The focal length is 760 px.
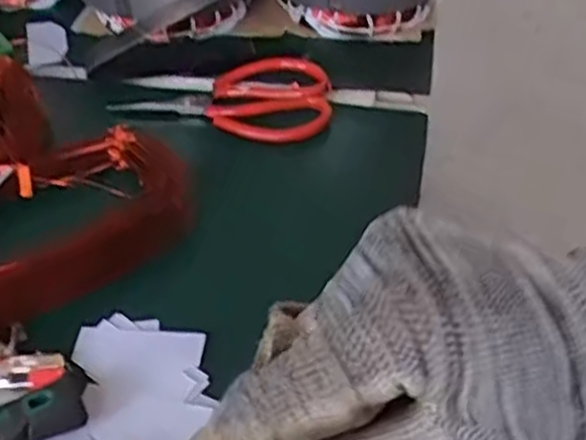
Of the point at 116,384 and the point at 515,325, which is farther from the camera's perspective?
the point at 116,384

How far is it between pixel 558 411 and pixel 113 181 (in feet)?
1.161

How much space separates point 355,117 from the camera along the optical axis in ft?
1.757

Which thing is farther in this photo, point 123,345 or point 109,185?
point 109,185

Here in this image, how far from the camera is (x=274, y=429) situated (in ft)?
0.598

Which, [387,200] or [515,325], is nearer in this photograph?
[515,325]

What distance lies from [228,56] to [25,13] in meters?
0.197

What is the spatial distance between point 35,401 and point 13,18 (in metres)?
0.389

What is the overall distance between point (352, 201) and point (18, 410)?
251 millimetres

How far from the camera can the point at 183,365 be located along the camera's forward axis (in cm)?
40.0

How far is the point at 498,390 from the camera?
184 millimetres

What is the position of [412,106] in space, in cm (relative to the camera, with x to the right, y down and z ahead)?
(8.7, -8.3, 55.8)

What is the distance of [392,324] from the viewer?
17.8 cm

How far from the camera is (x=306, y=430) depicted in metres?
0.183

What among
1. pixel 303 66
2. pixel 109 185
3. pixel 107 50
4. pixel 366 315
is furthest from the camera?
pixel 107 50

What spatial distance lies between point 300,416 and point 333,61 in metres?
0.463

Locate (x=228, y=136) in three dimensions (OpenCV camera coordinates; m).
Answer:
(-0.045, -0.058, 0.533)

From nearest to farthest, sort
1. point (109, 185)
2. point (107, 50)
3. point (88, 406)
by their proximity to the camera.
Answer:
point (88, 406) < point (109, 185) < point (107, 50)

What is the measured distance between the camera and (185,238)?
1.516 feet

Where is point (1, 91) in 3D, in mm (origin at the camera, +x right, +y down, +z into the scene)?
(-197, -87, 517)

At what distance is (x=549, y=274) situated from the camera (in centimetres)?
20.4

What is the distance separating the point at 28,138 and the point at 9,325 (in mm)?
147

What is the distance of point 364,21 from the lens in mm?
590
